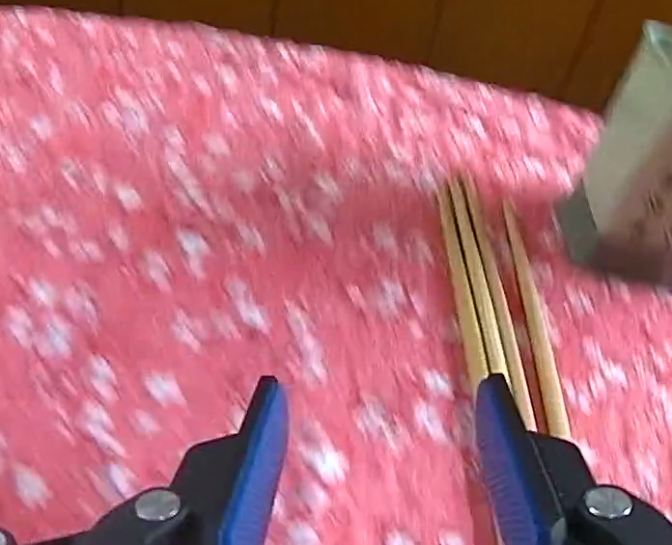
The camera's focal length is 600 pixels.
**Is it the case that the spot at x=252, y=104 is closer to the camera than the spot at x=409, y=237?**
No.

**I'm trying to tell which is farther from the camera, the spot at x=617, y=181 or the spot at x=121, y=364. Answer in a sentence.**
The spot at x=617, y=181 is the more distant one.

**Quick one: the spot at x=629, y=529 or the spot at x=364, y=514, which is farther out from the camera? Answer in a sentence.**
The spot at x=364, y=514 is farther.

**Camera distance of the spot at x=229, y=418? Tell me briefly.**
18.3 cm, roughly.

